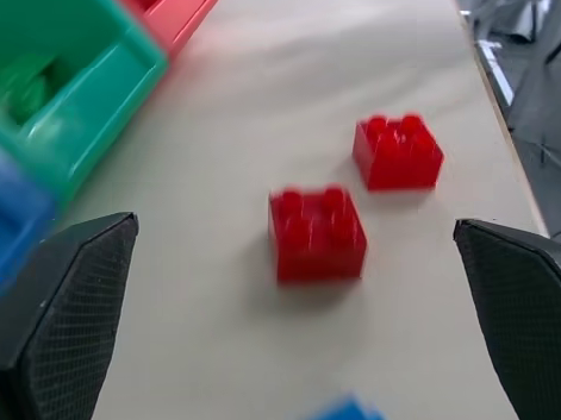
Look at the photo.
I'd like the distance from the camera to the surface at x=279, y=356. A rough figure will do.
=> 15 centimetres
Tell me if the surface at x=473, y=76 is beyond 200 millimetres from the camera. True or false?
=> true
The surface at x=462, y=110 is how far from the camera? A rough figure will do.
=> 27 centimetres
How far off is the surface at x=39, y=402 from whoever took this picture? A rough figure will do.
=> 6 centimetres
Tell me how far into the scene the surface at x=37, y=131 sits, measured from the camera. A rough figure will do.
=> 17 centimetres
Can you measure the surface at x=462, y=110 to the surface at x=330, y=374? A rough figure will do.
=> 19 centimetres
